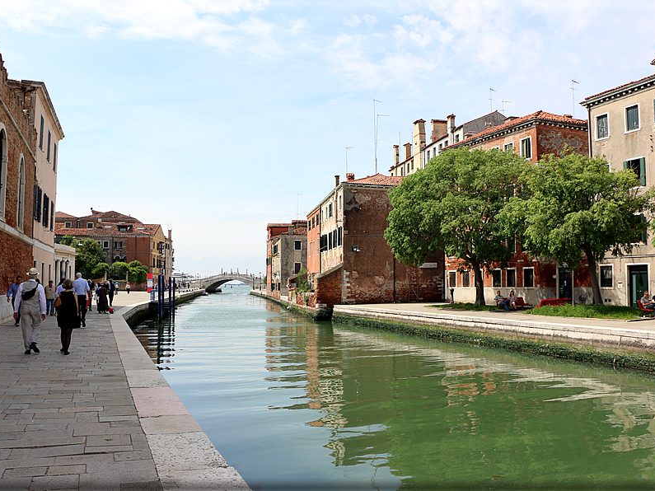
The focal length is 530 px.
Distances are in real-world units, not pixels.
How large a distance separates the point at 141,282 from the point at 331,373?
181 feet

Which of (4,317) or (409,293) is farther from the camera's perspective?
(409,293)

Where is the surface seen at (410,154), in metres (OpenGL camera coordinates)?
(8.04, 8.79, -51.21)

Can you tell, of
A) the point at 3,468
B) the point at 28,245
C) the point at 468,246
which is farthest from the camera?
the point at 468,246

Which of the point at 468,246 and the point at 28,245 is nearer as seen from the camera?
the point at 28,245

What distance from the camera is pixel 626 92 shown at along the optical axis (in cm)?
2197

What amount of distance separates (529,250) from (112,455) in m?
18.9

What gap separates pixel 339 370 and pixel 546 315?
376 inches

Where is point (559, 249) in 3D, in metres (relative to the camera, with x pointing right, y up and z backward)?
(7.69, -0.12, -17.64)

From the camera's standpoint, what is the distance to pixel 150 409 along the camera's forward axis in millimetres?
4978

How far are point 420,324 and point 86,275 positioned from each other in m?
42.2

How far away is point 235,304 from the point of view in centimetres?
5291

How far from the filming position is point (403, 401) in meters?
8.50

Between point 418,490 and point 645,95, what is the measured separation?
71.6 ft

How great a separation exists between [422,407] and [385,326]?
13984 millimetres

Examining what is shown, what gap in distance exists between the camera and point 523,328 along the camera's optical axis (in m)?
14.5

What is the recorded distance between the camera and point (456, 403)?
8.37 meters

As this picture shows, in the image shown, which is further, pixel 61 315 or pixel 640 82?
pixel 640 82

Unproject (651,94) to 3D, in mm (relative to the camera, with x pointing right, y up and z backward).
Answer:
(12754, 5955, -20938)

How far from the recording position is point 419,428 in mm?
6836

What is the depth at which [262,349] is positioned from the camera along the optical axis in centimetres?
1596

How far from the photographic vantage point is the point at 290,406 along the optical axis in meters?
8.11

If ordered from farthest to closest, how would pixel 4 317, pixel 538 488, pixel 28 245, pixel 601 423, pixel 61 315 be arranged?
pixel 28 245 → pixel 4 317 → pixel 61 315 → pixel 601 423 → pixel 538 488
